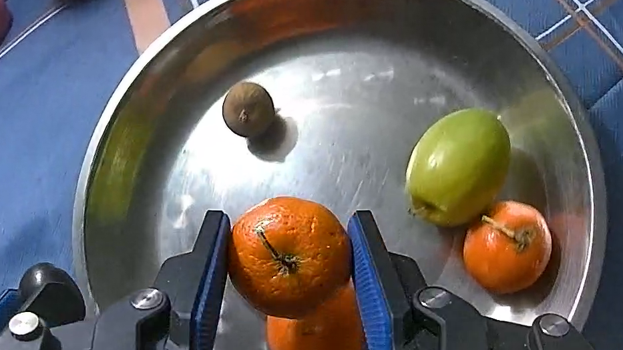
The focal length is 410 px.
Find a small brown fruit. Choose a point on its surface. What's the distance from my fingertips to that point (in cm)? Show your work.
Where the fingertips would meet: pixel (288, 230), depth ≈ 12.9 cm
Small brown fruit: pixel (248, 110), depth ≈ 18.9 cm
Ahead = object depth − fingertip depth = 18.9 − 12.9 = 6.0 cm
Right of the fingertips ≈ -1.8 cm
Down from the fingertips ≈ -4.0 cm
Total distance = √(ahead² + right² + down²) = √(6.0² + (-1.8)² + (-4.0)²) = 7.4 cm
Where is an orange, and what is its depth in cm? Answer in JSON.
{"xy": [288, 255], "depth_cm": 10.3}
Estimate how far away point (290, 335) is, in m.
0.134
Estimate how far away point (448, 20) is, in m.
0.181
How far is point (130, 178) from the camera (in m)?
0.198
